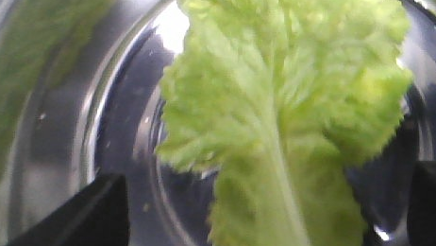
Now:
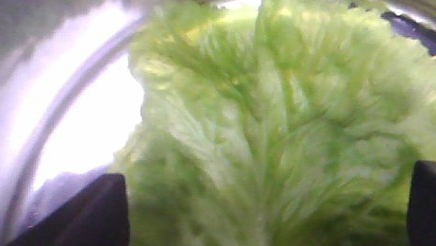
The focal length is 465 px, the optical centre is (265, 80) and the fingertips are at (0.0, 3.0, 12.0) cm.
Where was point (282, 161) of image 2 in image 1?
[284, 65]
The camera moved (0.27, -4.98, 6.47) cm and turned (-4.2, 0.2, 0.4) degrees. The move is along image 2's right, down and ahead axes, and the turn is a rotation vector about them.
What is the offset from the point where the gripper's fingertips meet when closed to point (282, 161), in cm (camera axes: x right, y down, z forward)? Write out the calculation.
In image 1: (284, 65)
Lens distortion: small
With the camera's turn undone = (284, 65) rotated by (4.2, -0.2, -0.4) degrees = (282, 31)
Shift in y = 31 - 161 = -130 px
Pixels from centre = 31 - 80 = -49 px
Depth = (focal length * move down - pixels from centre * move ahead) / shift = (465 * (-4.98) - (-49) * 6.47) / (-130) = (-2315.7 - (-317.03)) / (-130) = -1998.67 / (-130) = 15.4 cm
Right of the camera = (x - centre x) * depth / focal length = (282 - 265) * 15.4 / 465 = 0.6 cm
Down from the camera = (y - centre y) * depth / focal length = (161 - 80) * 15.4 / 465 = 2.7 cm
Offset = (right, down, depth) - fingertips = (0.6, 2.7, 15.4) - (0.0, 3.0, 12.0) = (0.6, -0.3, 3.4) cm
Would closing now pinch that exact spot? no
